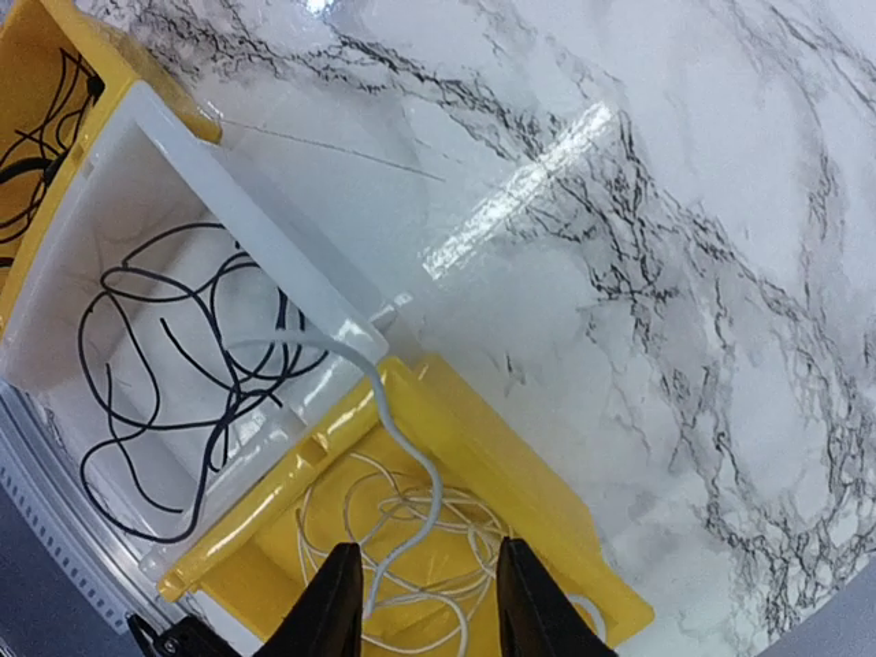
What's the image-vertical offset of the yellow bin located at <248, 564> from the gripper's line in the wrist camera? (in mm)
112mm down
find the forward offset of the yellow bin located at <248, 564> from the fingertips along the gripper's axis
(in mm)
72mm
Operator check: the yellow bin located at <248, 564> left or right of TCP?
left
